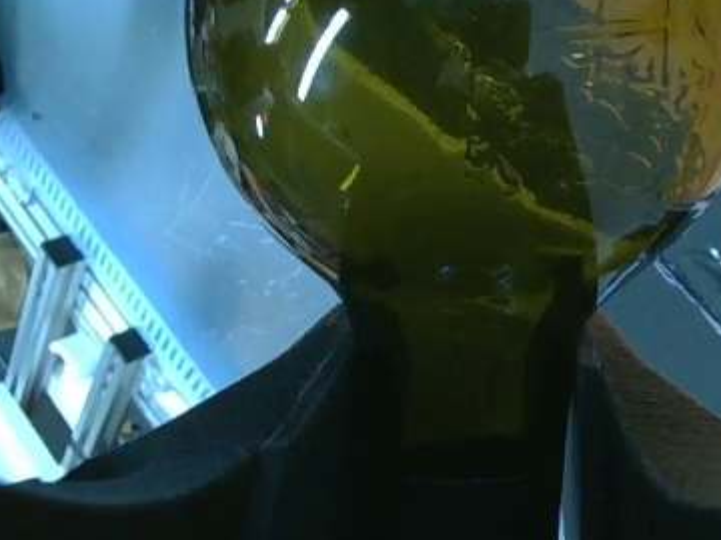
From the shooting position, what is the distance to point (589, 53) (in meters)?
0.090

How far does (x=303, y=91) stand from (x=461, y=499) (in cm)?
5.3

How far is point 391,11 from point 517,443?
54mm

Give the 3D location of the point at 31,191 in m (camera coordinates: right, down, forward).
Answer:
(-0.297, -0.075, 0.844)

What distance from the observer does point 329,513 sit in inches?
4.09

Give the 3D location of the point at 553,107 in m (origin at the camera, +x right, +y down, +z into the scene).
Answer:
(0.021, -0.018, 0.092)

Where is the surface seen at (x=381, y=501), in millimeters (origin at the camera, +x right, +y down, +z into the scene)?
(3, 29, 112)

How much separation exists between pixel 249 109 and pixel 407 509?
0.053m

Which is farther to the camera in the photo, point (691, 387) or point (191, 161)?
point (191, 161)

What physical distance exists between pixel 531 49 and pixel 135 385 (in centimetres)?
76.8

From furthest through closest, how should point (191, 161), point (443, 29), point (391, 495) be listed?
point (191, 161) > point (391, 495) > point (443, 29)

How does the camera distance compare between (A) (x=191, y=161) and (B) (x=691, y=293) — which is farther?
(A) (x=191, y=161)

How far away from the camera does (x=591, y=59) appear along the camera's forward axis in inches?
3.57

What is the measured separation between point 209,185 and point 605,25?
0.565m

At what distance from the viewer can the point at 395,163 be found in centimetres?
9.6

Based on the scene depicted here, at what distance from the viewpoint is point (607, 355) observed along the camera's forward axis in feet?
0.343

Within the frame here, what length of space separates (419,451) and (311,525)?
1.8 cm

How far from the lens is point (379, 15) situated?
0.092 meters

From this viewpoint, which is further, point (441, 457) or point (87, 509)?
point (441, 457)

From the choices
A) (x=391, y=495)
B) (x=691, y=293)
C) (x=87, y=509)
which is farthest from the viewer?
(x=691, y=293)

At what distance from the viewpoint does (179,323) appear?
0.739 meters

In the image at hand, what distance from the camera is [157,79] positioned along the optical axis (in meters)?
0.641

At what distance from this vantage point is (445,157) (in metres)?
0.094
